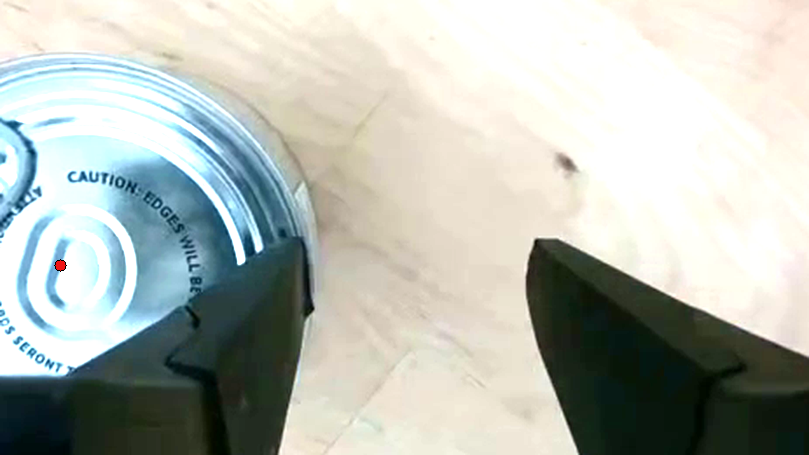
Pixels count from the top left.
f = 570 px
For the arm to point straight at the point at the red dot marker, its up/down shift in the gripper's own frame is 0.003 m down.
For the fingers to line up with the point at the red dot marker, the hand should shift 0.071 m to the left.
